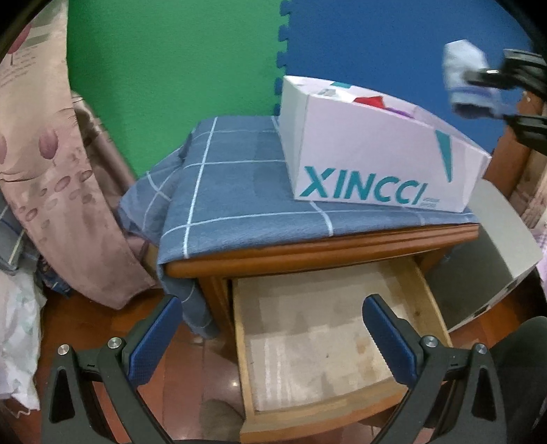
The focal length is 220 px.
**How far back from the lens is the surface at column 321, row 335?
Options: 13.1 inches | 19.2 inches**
13.1 inches

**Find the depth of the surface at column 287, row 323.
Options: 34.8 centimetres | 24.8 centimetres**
34.8 centimetres

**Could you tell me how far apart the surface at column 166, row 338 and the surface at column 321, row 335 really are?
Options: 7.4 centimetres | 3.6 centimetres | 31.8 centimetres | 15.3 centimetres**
31.8 centimetres

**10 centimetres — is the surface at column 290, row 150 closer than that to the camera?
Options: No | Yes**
No

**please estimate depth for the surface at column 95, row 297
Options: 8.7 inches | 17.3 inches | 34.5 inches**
17.3 inches

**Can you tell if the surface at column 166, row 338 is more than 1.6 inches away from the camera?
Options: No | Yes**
Yes

